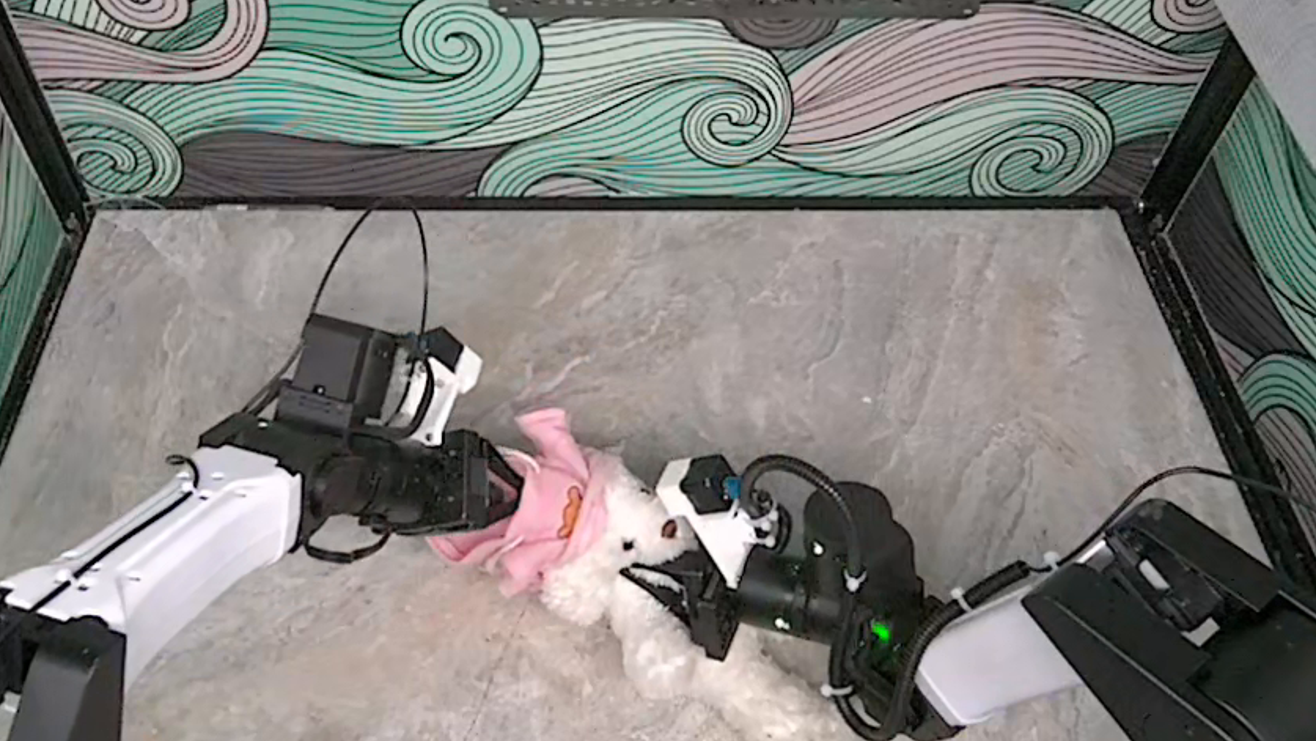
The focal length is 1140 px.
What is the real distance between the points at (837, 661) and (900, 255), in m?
0.561
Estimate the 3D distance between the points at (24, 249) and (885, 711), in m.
0.944
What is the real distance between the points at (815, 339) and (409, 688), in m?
0.504
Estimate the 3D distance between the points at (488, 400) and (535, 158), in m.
0.298
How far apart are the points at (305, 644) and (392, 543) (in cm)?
10.8
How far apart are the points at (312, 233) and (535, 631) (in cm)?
50.7
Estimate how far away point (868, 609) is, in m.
0.744
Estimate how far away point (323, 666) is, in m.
0.914
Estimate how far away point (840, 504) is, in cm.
67.9
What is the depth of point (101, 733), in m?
0.464
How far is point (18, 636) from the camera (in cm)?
48.1
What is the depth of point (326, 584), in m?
0.953
